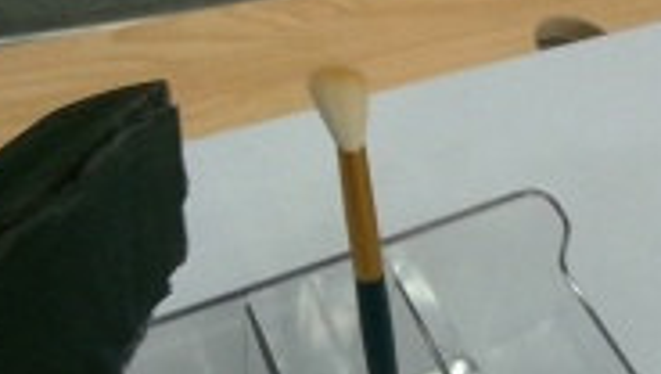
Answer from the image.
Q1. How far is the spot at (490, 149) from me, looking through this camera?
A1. Approximately 34.9 centimeters.

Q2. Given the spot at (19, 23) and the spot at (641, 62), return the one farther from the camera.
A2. The spot at (19, 23).

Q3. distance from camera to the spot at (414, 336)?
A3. Approximately 22.3 centimeters.

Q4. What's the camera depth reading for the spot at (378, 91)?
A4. Approximately 38.7 centimeters.

